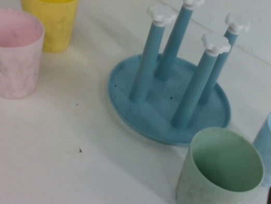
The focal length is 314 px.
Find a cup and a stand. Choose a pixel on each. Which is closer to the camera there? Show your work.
Cup: at (221, 174), depth ≈ 36.2 cm
Stand: at (171, 99), depth ≈ 47.5 cm
Comparison: 36.2 < 47.5
Answer: cup
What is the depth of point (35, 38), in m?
0.372
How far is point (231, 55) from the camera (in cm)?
62.2
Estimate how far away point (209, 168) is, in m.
0.366
